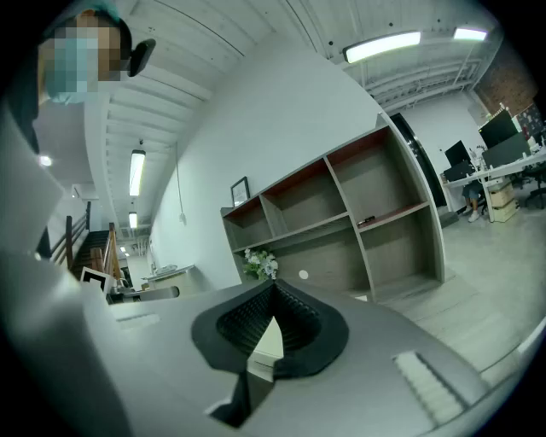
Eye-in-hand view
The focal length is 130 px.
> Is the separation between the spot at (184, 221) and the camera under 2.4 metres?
Yes
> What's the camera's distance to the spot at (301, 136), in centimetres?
58.5
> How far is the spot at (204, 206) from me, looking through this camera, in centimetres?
109.2
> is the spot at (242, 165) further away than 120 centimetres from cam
No
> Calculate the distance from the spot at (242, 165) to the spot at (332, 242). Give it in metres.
0.709
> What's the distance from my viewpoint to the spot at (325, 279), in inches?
21.8
